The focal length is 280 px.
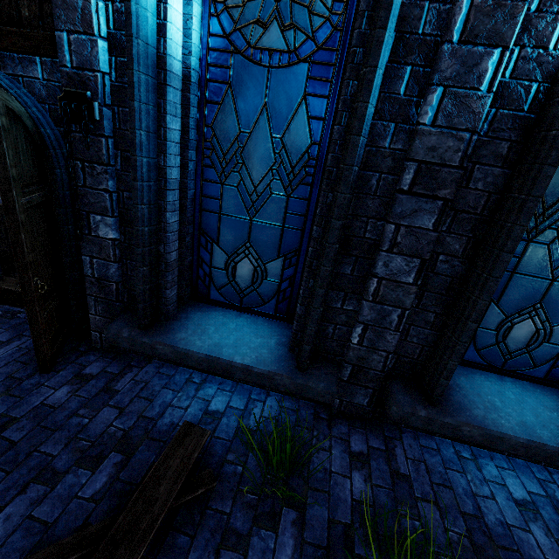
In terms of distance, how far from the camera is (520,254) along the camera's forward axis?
2637 mm

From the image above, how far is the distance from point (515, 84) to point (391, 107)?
2.62 feet

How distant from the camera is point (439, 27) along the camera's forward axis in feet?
6.19

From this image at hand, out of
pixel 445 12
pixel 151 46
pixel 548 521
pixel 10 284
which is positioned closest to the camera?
pixel 445 12

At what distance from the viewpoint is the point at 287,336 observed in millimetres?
3184

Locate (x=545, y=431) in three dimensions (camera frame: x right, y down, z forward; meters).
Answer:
(2.42, 1.38, 2.54)

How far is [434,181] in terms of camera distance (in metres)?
2.15

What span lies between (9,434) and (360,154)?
12.0 ft

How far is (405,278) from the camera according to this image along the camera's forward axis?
8.05 feet

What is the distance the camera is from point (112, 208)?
9.11 feet

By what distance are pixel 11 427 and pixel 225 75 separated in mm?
3672

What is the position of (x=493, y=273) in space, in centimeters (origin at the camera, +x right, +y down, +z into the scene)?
(162, -4, 211)

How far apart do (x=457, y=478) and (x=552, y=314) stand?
185cm

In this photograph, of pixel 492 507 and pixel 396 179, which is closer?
pixel 396 179

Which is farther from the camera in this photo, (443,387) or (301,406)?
(301,406)

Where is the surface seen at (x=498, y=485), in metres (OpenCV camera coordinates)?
(2.08, 1.96, 2.66)

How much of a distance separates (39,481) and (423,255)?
3.49 meters

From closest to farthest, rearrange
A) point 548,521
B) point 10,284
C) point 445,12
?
point 445,12
point 548,521
point 10,284

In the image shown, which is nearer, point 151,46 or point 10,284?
point 151,46

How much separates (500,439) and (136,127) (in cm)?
408

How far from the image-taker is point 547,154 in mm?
1817

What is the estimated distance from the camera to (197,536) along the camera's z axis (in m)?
1.96

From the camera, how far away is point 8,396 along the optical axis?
270 cm
